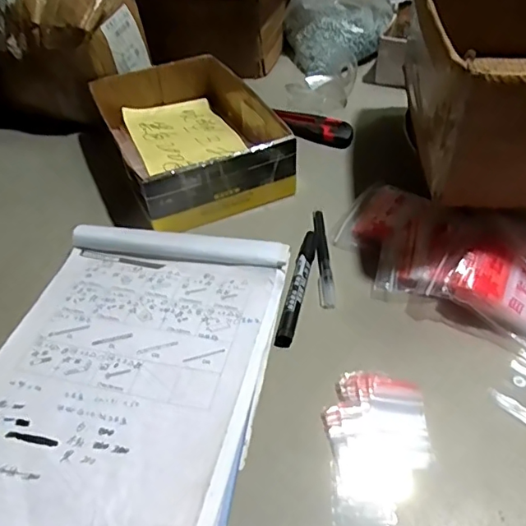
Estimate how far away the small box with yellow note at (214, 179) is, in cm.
61.3
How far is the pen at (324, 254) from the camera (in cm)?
52.0
